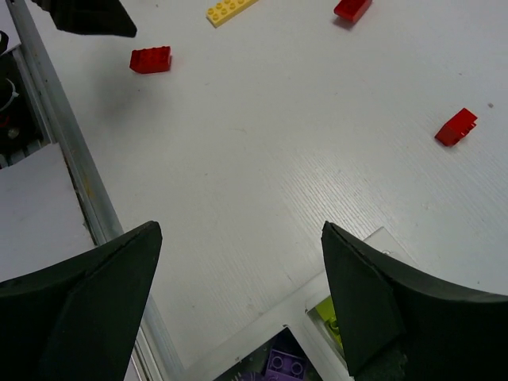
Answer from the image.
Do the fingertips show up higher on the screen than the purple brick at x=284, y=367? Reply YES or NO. YES.
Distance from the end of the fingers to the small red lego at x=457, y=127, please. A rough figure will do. 32 cm.
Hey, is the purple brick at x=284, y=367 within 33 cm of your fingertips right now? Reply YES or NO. YES.
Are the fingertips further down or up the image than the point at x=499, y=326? Up.
